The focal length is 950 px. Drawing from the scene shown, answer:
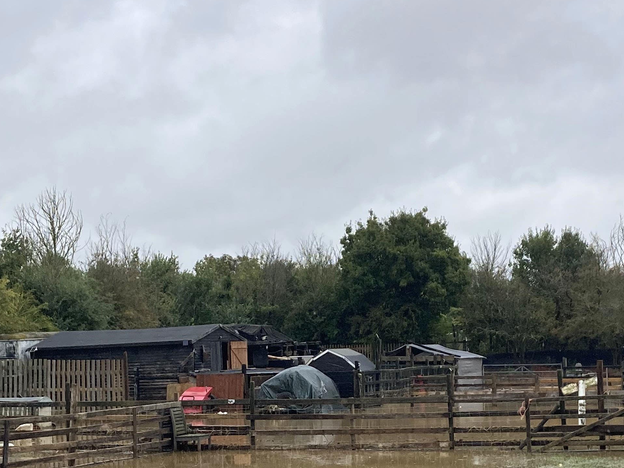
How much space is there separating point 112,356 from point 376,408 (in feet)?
35.2

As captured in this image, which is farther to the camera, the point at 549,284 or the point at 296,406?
the point at 549,284

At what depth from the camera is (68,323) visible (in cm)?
4864

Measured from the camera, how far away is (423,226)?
56251 millimetres

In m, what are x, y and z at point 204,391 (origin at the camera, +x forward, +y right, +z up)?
(30.98, -3.55, -5.22)

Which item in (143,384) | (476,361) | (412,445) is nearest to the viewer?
(412,445)

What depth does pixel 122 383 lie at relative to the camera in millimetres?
31799

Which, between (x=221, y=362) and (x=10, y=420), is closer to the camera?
(x=10, y=420)

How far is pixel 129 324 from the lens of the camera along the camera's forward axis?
54.6m

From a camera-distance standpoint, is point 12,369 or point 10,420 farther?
point 12,369

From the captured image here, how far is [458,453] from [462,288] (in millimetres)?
36262

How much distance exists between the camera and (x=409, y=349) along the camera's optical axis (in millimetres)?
43924

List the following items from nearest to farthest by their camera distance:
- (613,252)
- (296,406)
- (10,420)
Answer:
(10,420) < (296,406) < (613,252)

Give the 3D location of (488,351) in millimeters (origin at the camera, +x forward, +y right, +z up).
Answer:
(60457, 11173, -7485)

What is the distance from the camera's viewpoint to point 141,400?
3241cm

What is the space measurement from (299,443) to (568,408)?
34.6ft

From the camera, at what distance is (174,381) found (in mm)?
34548

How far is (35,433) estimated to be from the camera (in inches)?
679

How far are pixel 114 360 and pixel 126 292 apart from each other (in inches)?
886

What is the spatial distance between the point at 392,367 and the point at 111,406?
53.3ft

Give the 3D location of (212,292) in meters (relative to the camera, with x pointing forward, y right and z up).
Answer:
(61.21, -6.51, -3.80)

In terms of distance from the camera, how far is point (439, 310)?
5657 centimetres

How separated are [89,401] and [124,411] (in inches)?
240
